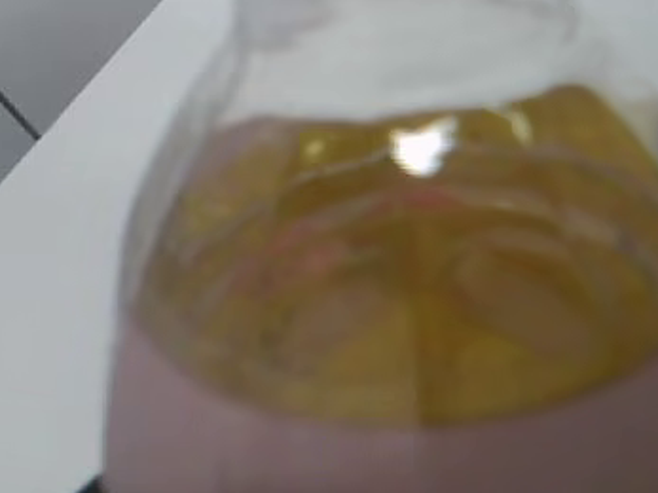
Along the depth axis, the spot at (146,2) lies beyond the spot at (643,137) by 11.9in.
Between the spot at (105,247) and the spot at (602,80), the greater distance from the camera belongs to the spot at (105,247).
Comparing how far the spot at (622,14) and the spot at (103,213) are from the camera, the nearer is the spot at (622,14).
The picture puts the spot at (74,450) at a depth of 12.9in.
